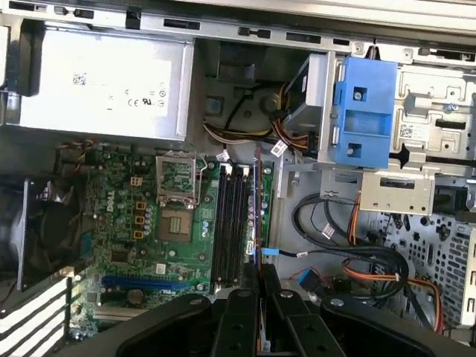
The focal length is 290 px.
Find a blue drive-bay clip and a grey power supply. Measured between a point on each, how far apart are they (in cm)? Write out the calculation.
Blue drive-bay clip: pixel (364, 111), depth ≈ 22.5 cm
Grey power supply: pixel (97, 85), depth ≈ 22.7 cm
Difference across the image ≈ 20.7 cm
Depth difference = 22.7 − 22.5 = 0.2 cm
Straight-line distance = √(difference across the image² + depth difference²) = √(20.7² + 0.2²) = 20.7 cm
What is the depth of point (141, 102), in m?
0.228
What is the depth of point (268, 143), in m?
0.373
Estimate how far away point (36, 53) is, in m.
0.223
